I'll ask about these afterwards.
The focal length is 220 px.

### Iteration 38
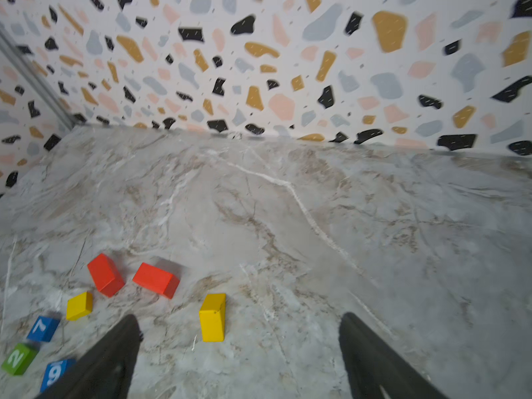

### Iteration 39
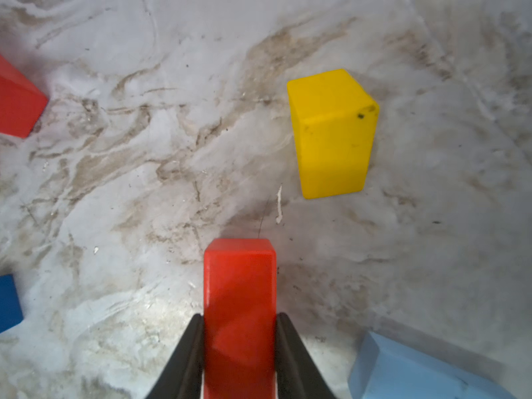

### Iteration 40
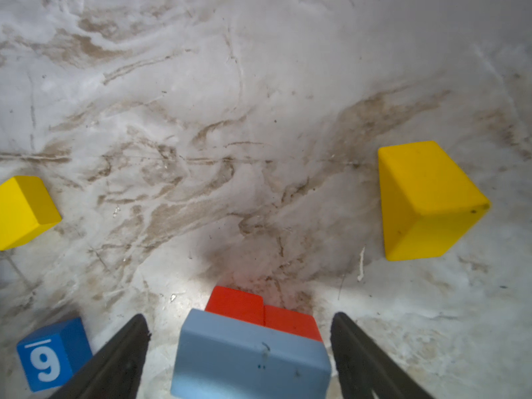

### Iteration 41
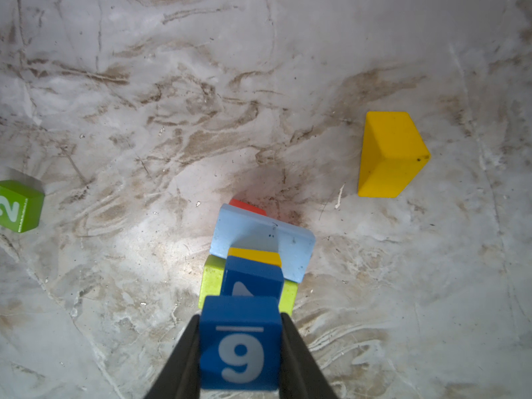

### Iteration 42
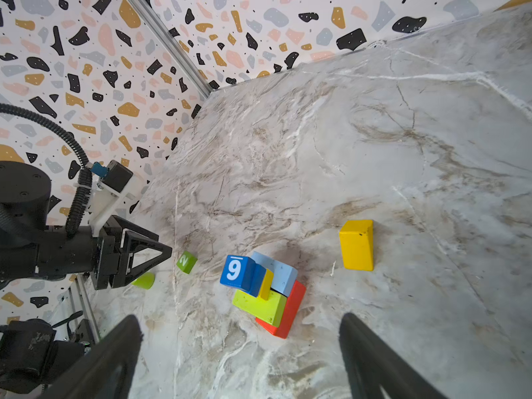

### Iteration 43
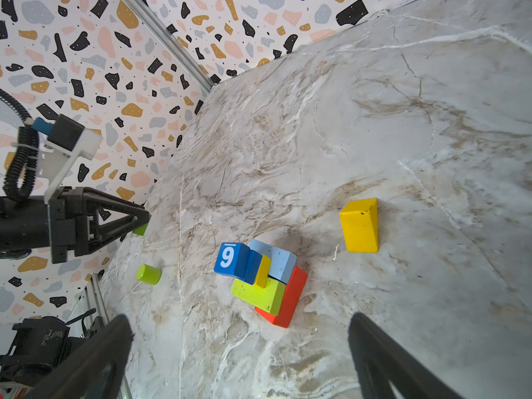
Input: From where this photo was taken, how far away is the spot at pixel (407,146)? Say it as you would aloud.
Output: two hundred seventy millimetres
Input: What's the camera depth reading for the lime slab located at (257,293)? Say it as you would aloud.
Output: two hundred thirty-four millimetres
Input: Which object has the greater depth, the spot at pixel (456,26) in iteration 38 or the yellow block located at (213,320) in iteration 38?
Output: the spot at pixel (456,26) in iteration 38
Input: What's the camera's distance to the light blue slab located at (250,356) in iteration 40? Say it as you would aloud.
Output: eighty-seven millimetres
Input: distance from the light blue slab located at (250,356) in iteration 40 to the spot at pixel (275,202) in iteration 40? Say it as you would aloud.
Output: seventy millimetres
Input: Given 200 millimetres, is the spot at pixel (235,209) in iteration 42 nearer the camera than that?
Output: nope
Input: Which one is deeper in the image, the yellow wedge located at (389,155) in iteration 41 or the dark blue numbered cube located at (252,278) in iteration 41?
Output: the yellow wedge
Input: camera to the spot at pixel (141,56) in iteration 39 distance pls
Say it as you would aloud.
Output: one hundred twenty-one millimetres
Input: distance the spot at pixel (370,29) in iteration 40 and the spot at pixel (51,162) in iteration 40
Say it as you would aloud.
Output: one hundred ninety-three millimetres
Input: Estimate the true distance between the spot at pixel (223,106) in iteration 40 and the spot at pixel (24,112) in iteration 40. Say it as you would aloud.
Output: one hundred twenty-two millimetres
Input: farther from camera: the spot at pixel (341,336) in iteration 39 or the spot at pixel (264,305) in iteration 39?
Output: the spot at pixel (341,336) in iteration 39
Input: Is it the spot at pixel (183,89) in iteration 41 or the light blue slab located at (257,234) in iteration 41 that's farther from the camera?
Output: the spot at pixel (183,89) in iteration 41
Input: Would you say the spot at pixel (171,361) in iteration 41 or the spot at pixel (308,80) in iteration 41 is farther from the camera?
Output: the spot at pixel (308,80) in iteration 41
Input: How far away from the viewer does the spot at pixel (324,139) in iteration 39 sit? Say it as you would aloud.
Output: ninety-five millimetres
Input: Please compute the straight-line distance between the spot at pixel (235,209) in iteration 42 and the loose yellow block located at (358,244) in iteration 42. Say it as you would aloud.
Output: two hundred twenty-five millimetres
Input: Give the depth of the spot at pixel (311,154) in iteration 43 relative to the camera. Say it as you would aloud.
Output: three hundred forty-nine millimetres
